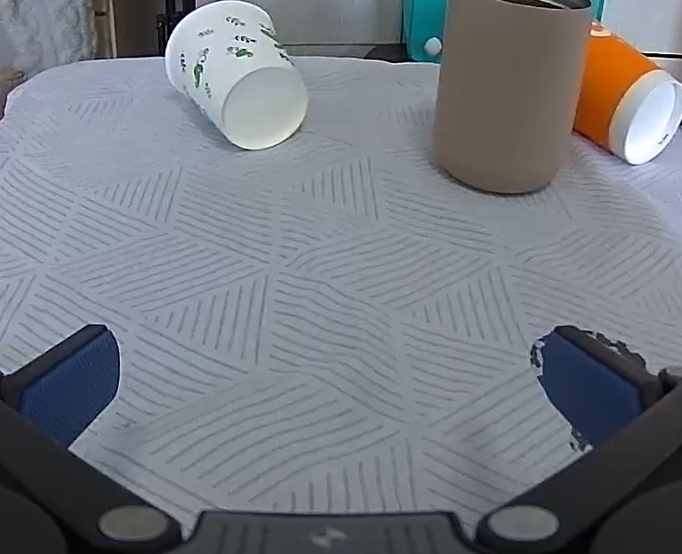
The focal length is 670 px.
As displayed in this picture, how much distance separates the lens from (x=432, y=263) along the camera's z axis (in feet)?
0.922

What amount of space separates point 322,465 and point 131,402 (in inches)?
2.59

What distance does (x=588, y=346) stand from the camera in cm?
12.5

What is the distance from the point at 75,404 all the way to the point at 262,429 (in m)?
0.094

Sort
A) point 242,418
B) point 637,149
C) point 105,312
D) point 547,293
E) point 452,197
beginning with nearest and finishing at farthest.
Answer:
point 242,418, point 105,312, point 547,293, point 452,197, point 637,149

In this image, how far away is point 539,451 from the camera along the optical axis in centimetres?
20.1

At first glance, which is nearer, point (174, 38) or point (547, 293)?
point (547, 293)

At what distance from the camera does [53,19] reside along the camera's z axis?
0.924 meters

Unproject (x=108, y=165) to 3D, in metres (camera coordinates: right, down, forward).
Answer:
(-0.123, -0.056, 0.331)

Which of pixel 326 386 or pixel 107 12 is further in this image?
pixel 107 12

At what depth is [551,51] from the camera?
0.281 metres

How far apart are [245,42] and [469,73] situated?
0.123 metres

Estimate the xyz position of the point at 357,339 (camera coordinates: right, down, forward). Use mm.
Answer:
(6, 23, 242)

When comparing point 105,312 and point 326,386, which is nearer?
point 326,386

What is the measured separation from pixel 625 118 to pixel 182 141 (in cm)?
25.1

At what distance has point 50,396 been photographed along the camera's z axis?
0.357 ft

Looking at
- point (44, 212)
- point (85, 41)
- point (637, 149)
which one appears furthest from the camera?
point (85, 41)

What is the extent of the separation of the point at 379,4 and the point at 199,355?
3.002 feet

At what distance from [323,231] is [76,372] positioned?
186mm

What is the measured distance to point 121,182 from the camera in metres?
0.317

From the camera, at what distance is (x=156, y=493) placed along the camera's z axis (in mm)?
181

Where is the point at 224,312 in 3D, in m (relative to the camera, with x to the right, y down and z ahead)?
(-0.044, 0.014, 0.248)

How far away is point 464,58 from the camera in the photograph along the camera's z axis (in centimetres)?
30.0
